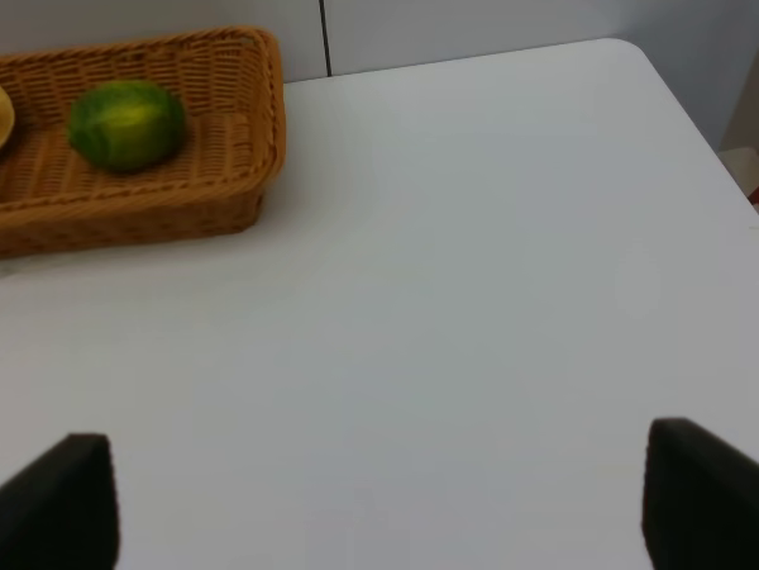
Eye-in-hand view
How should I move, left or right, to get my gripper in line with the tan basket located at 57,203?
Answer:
left
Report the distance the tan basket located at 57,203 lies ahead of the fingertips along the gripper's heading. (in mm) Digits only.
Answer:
378
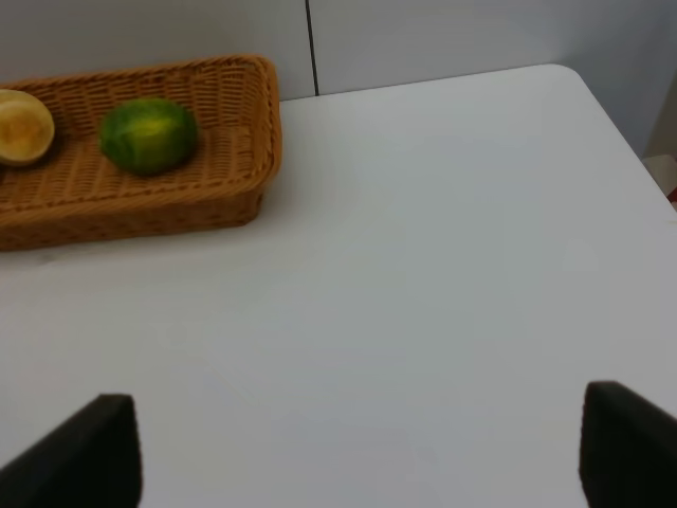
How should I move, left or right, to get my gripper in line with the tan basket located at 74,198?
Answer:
left
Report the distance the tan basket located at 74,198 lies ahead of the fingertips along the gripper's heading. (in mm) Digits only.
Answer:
381
